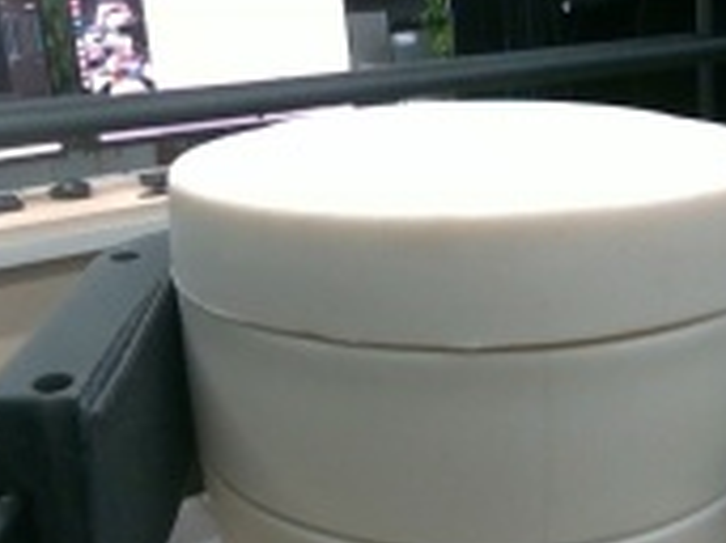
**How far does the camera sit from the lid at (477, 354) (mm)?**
roughly 65 mm

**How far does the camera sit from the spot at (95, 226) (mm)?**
roughly 1432 mm

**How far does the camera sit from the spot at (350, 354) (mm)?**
roughly 68 mm

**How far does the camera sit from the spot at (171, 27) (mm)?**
roughly 1813 mm

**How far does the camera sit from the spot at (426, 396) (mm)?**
roughly 67 mm

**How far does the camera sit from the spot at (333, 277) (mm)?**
roughly 67 mm

